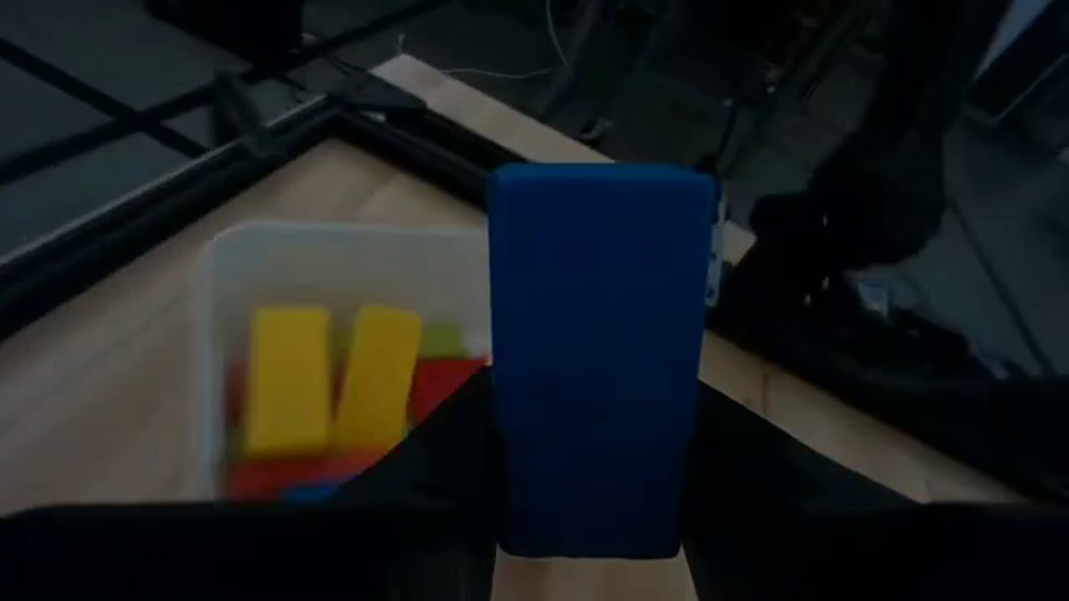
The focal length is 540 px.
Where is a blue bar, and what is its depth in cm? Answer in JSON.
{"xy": [602, 359], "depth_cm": 7.8}
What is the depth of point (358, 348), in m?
0.244
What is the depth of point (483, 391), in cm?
9.4
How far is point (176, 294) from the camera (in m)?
0.287
